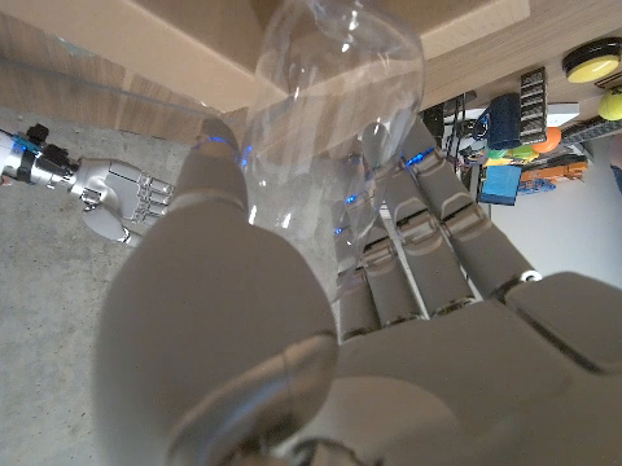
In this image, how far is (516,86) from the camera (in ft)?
2.022

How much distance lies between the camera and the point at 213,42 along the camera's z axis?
0.794ft

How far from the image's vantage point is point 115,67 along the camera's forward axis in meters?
0.521

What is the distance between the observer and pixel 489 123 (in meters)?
0.694

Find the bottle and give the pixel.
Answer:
(325, 96)

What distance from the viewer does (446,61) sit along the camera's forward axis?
1.546 ft

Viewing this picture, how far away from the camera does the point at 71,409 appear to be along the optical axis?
0.688 m

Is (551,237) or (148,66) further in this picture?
(551,237)

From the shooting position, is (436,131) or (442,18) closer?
(442,18)

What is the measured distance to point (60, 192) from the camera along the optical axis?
27.14 inches

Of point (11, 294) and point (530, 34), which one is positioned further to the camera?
point (11, 294)

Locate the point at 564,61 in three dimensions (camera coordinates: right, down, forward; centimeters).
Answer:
(48.6, -30.1, 53.3)

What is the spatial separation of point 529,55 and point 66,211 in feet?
3.151

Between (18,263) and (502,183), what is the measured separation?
1858 millimetres

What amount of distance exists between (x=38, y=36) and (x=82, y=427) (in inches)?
29.12

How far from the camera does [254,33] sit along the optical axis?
271 millimetres

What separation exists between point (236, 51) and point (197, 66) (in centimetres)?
3.7

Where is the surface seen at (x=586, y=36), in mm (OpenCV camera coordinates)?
(400, -261, 403)
